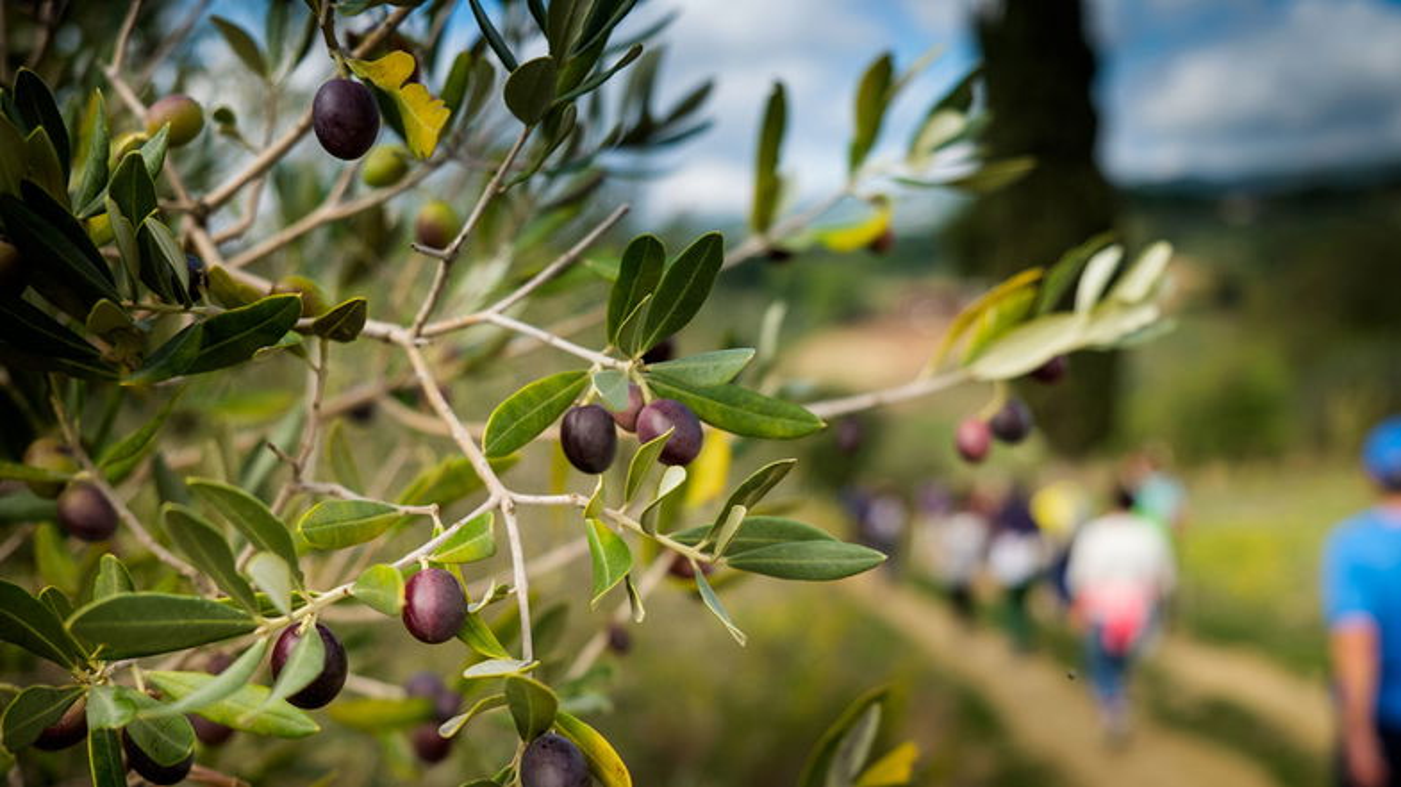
Query: Please report the distance between the lens and the olive branch stem at (463, 234). Give it in cm. A rough figure will do.
Result: 35 cm
Query: 80 cm — is the dark purple olive at (322, 680) closer than that to the camera? (Y/N)
Result: Y
Query: i need the depth for the surface at (689, 288)
Give it in cm. A rough figure will do.
Result: 35 cm
Query: Depth to the olive tree branch at (491, 484), please. Give it in cm. A rough figure will do.
Result: 33 cm
